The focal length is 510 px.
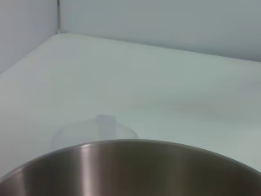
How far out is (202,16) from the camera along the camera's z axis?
77.3cm

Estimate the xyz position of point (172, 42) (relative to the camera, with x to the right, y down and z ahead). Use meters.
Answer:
(0.066, -0.087, 0.804)

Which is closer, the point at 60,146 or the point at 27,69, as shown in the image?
the point at 60,146

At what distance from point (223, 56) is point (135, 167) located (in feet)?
1.48

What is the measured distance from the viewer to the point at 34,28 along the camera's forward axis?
0.77 meters

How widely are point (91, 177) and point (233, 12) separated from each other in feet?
1.51

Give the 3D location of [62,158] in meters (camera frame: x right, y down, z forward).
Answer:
(-0.048, 0.042, 0.359)

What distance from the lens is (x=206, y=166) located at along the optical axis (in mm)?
366

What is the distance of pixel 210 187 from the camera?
0.37m

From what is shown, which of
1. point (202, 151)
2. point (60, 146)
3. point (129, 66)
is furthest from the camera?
point (129, 66)

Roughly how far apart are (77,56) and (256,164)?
1.114 feet

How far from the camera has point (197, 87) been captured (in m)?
0.69

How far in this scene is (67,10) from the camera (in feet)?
2.73

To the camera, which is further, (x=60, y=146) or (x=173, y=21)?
(x=173, y=21)

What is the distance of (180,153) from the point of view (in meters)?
0.37

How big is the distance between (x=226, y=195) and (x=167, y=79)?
360 mm

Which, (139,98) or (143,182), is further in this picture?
(139,98)

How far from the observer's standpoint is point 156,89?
0.68m

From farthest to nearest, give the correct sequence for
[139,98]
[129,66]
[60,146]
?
[129,66] > [139,98] > [60,146]

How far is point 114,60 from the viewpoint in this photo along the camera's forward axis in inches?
29.72

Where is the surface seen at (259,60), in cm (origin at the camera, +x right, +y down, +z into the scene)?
(19.5, -5.6, 77.7)

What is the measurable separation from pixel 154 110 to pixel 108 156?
0.833 ft

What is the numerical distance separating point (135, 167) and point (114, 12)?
0.47 m
